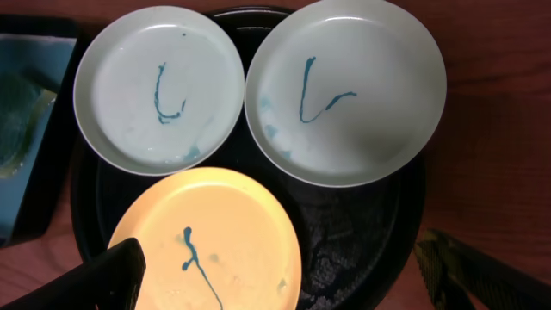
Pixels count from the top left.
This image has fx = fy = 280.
Question: Which way should the end effector shift to line up with the yellow plate @ 207,220, left or right?
1: left
2: right
Answer: 1

Question: Should the TCP slide left or right to align with the round black tray @ 356,223?
1: left
2: right
Answer: 2

Question: How far ahead of the fingertips, in the direction they point, is the round black tray @ 356,223?
1: 14 centimeters
2: 7 centimeters
Answer: 1

